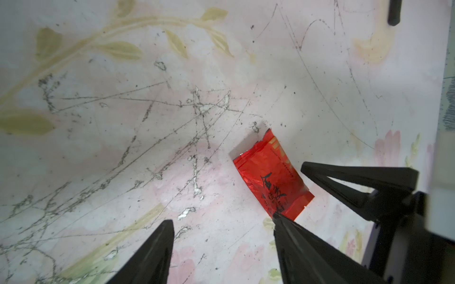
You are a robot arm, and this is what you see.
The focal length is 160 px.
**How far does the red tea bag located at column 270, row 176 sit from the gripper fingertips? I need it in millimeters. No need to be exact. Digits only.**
85

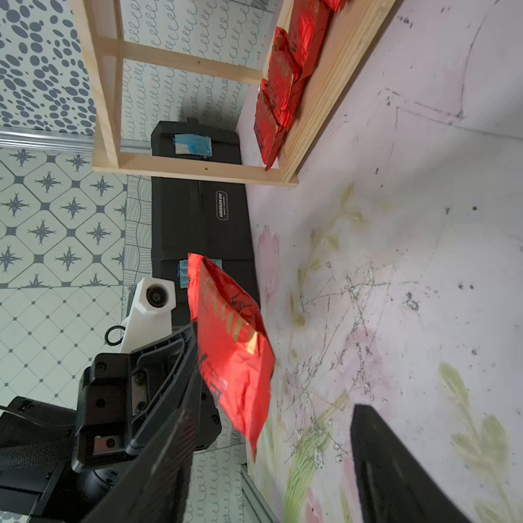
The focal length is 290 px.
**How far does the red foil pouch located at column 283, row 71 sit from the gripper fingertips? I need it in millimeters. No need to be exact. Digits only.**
294

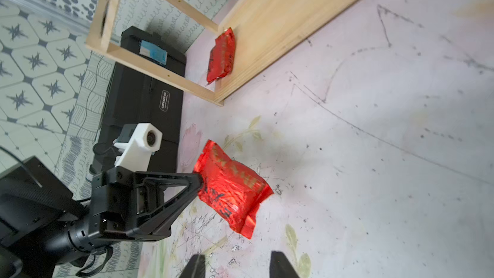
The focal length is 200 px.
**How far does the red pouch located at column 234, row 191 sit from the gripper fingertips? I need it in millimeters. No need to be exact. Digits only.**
99

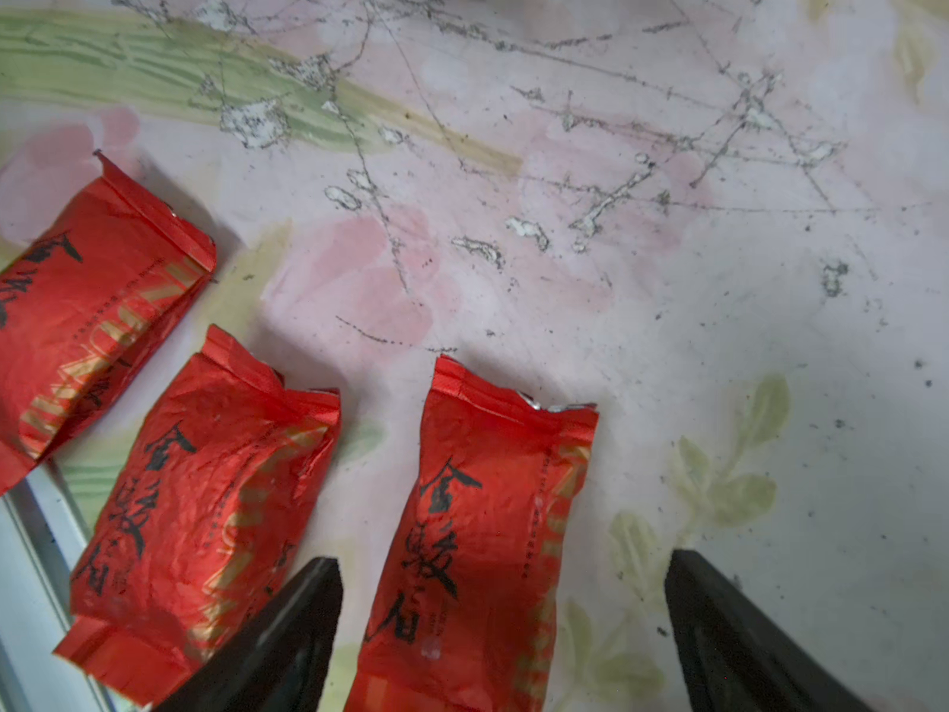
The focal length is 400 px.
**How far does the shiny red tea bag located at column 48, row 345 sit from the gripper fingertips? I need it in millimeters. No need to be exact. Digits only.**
160

